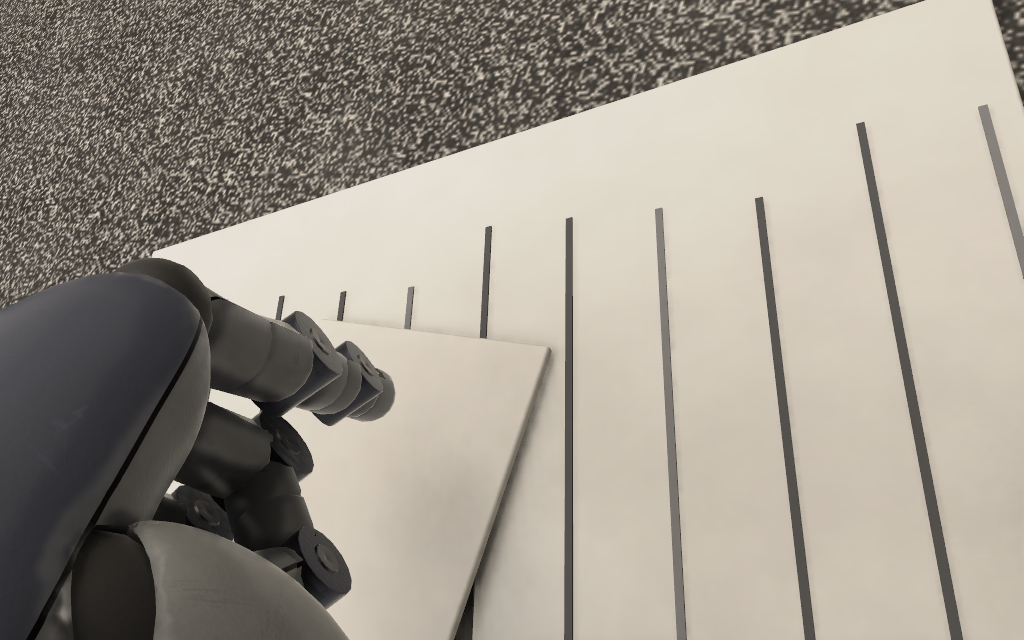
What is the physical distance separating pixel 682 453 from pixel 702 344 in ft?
0.096

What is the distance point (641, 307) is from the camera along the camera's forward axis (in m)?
0.245

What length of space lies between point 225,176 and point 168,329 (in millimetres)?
272

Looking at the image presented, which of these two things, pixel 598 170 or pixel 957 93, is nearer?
pixel 957 93

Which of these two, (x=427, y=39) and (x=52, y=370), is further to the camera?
(x=427, y=39)

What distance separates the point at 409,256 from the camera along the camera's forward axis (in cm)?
29.7

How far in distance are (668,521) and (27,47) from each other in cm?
49.7

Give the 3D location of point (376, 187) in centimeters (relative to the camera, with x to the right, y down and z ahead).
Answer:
(-4.8, -4.7, 32.0)

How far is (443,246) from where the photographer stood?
0.956 feet

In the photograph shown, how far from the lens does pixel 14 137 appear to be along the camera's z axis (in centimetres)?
48.8

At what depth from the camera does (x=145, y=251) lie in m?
0.379

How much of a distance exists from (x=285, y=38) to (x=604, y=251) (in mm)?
214

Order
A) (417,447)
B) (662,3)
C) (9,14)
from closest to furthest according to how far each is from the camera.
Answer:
(417,447)
(662,3)
(9,14)

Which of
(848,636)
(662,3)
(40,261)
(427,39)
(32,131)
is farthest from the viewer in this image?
(32,131)

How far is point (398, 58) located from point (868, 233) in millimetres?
201

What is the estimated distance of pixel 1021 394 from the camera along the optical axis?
190mm

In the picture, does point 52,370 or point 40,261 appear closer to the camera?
point 52,370

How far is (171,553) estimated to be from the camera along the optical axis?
0.307 feet

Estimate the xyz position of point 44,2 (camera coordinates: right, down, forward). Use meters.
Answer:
(-0.284, -0.193, 0.548)

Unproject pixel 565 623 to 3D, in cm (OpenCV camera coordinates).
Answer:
(1.3, 7.3, 21.7)

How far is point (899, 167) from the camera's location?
226 mm

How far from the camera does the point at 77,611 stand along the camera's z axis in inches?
3.37

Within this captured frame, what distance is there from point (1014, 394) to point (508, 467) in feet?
0.394
